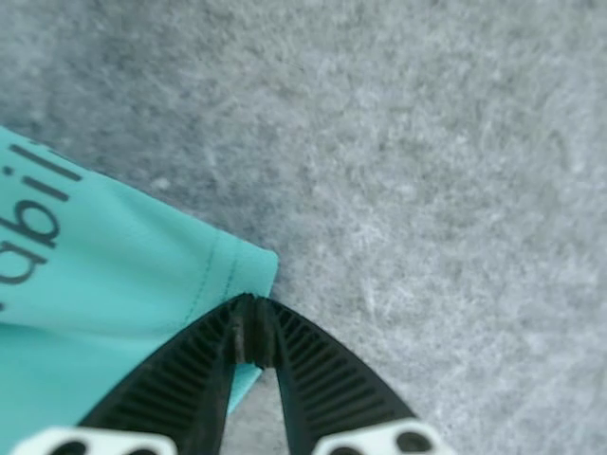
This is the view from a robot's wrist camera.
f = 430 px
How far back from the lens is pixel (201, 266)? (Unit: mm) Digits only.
119
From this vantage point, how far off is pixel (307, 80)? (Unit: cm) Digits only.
12.4
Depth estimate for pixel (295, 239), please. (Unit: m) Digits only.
0.127
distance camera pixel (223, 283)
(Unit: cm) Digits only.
12.0
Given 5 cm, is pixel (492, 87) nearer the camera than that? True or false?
false
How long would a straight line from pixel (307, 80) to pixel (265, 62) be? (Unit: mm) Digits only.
13
